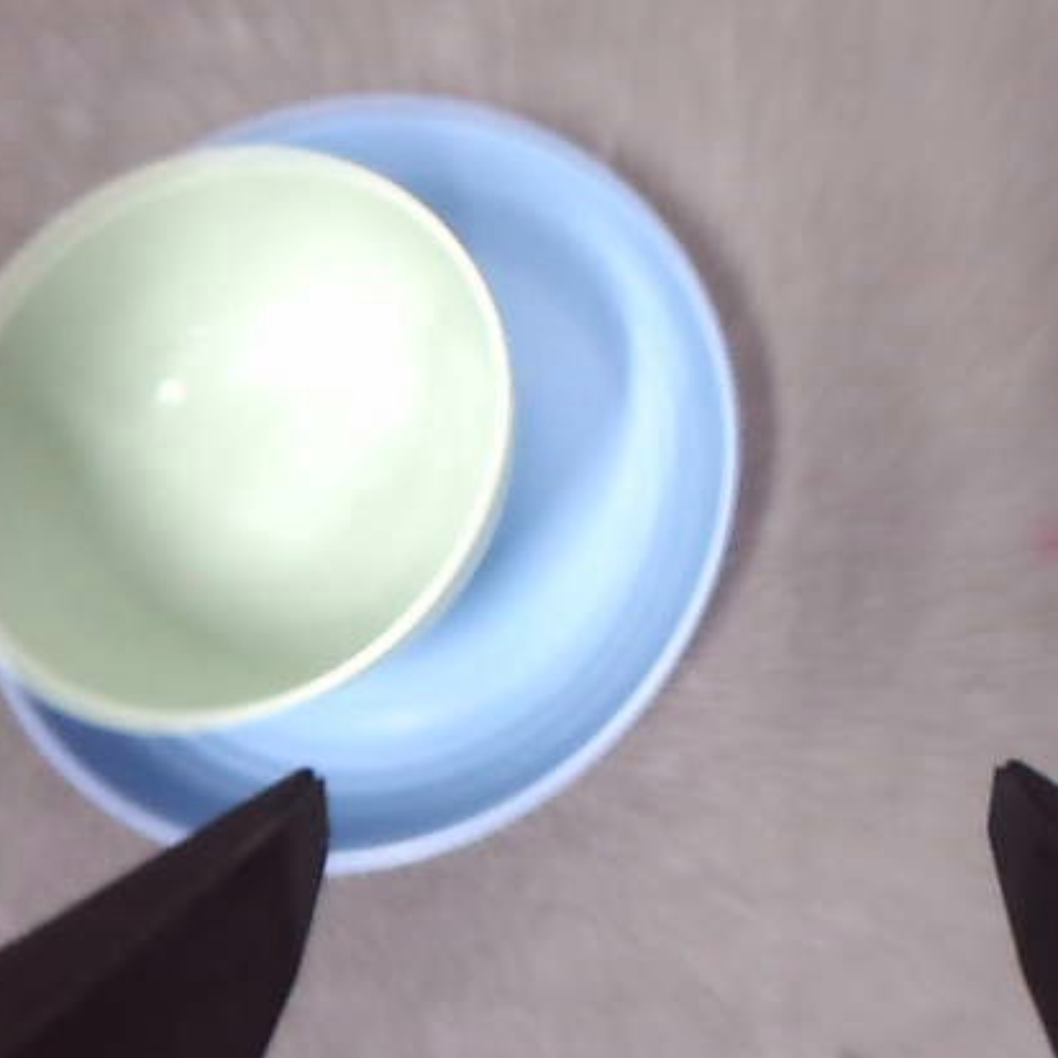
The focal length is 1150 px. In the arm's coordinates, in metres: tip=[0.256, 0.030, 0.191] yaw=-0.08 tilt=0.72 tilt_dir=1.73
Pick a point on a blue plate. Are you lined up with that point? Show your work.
Blue plate: at (480, 716)
Spot straight below the gripper: (796, 866)
Gap right in the picture ≈ -0.079 m
Gap up in the picture ≈ 0.037 m
Picture right, in the arm's axes = (cos(yaw), sin(yaw)) = (cos(-0.08), sin(-0.08)) = (0.997, -0.080)
Picture up, in the arm's axes = (-sin(yaw), cos(yaw)) = (0.080, 0.997)
Move = gap right · picture right + gap up · picture up = -0.079 · (0.997, -0.080) + 0.037 · (0.080, 0.997) = (-0.076, 0.043) m
Target = tip + move = (0.256, 0.030) + (-0.076, 0.043) = (0.180, 0.073) m
Distance to move = √((-0.076)² + 0.043²) = 0.087 m
Lined up (within 0.02 m)? 0.087 ≥ 0.02, so no
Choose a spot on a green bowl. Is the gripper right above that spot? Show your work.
Green bowl: at (219, 441)
Spot straight below the gripper: (796, 866)
Gap right in the picture ≈ -0.160 m
Gap up in the picture ≈ 0.117 m
Picture right, in the arm's axes = (cos(yaw), sin(yaw)) = (cos(-0.08), sin(-0.08)) = (0.997, -0.080)
Picture up, in the arm's axes = (-sin(yaw), cos(yaw)) = (0.080, 0.997)
Move = gap right · picture right + gap up · picture up = -0.160 · (0.997, -0.080) + 0.117 · (0.080, 0.997) = (-0.150, 0.129) m
Target = tip + move = (0.256, 0.030) + (-0.150, 0.129) = (0.106, 0.159) m
Distance to move = √((-0.150)² + 0.129²) = 0.198 m
Lined up (within 0.02 m)? 0.198 ≥ 0.02, so no
